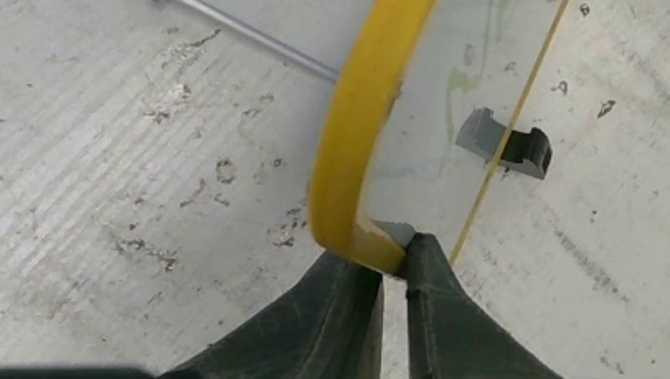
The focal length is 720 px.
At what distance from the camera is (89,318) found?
0.264 metres

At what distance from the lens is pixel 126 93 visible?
10.46 inches

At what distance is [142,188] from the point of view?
26.7 centimetres

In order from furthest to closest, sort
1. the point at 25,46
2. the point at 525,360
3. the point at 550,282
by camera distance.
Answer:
1. the point at 550,282
2. the point at 25,46
3. the point at 525,360

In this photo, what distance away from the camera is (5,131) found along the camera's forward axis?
0.259m

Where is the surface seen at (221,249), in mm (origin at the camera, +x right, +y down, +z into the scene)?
(-41, 22, 272)

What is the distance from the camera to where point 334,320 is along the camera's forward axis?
0.322 ft

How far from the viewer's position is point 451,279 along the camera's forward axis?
116mm

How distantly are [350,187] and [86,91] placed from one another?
20.7cm

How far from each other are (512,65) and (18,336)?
0.212m

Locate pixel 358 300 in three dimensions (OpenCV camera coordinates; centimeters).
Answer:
(0.4, 1.7, 11.0)

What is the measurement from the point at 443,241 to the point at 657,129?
121 mm

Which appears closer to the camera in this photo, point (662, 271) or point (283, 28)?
point (283, 28)

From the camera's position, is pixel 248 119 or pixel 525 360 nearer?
pixel 525 360

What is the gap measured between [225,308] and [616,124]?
18.3 cm

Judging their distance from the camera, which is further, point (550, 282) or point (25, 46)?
point (550, 282)

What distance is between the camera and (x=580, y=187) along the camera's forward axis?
300mm

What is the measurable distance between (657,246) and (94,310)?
0.768ft

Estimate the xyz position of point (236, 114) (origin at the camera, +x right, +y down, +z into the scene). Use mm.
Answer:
(-36, -28, 273)

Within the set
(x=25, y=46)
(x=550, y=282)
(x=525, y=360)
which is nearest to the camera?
(x=525, y=360)

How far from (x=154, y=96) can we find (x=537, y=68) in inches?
6.10

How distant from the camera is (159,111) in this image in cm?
26.8

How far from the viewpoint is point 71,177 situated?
263 mm
